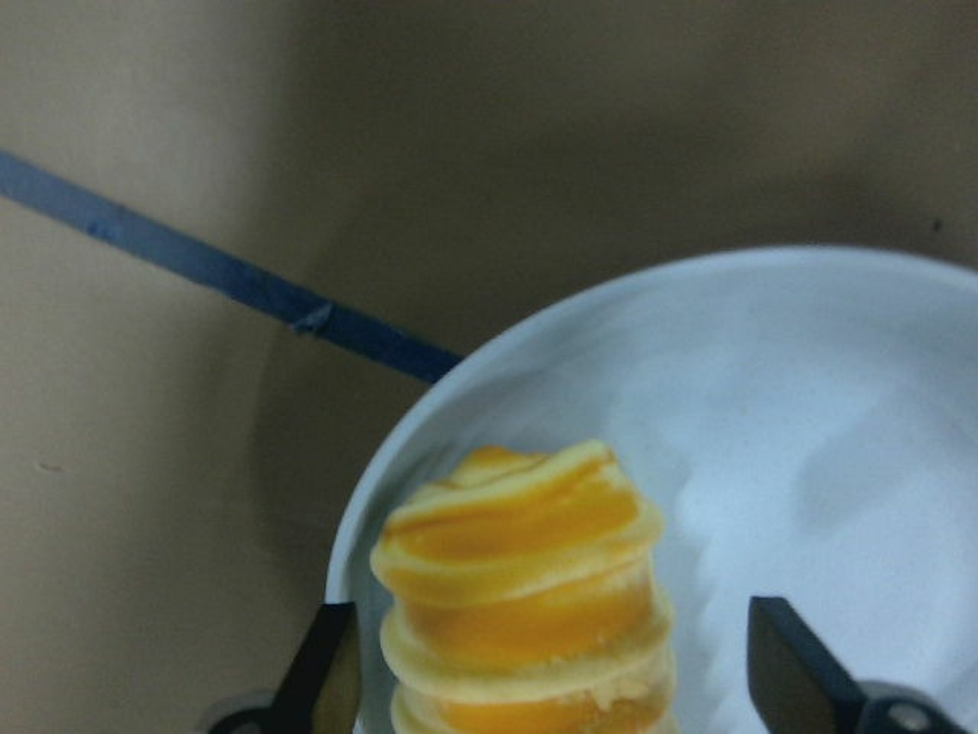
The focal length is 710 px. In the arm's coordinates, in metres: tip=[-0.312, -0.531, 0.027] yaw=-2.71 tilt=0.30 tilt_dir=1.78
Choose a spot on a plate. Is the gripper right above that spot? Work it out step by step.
Plate: pixel (783, 393)
Spot straight below the gripper: (547, 623)
Gap right in the image ≈ 0.054 m
Gap up in the image ≈ 0.046 m
Image right, in the arm's axes = (cos(yaw), sin(yaw)) = (cos(-2.71), sin(-2.71)) = (-0.908, -0.418)
Image up, in the arm's axes = (-sin(yaw), cos(yaw)) = (0.418, -0.908)
Move = gap right * image right + gap up * image up = 0.054 * (-0.908, -0.418) + 0.046 * (0.418, -0.908) = (-0.030, -0.064) m
Goal = tip + move = (-0.312, -0.531) + (-0.030, -0.064) = (-0.342, -0.595) m
Distance to move = sqrt((-0.030)^2 + (-0.064)^2) = 0.071 m
Lined up (within 0.02 m)? 0.071 >= 0.02, so no
